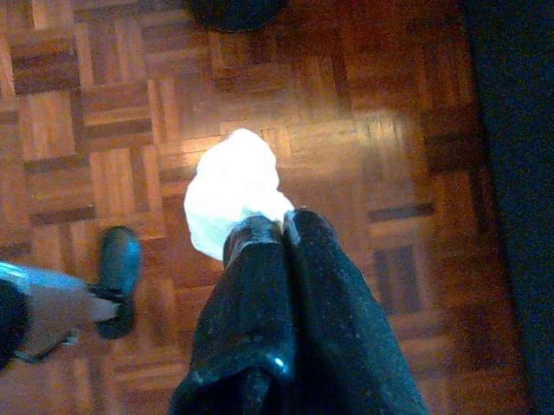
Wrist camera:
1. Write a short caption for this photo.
A black gripper reaches a bright white bundle on a patterned wooden floor.
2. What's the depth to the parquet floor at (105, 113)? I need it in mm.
The parquet floor at (105, 113) is at a depth of 674 mm.
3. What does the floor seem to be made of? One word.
Wood
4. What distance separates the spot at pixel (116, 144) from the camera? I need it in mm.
From the lens, the spot at pixel (116, 144) is about 670 mm away.
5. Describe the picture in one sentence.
A black gripper points down at a crumpled white item on a brown parquet floor, with a blurry dark and silver object at the left.
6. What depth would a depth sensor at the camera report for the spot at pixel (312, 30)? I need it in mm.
Looking through the camera, the spot at pixel (312, 30) is about 677 mm away.
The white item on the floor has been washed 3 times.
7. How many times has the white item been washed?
3 times
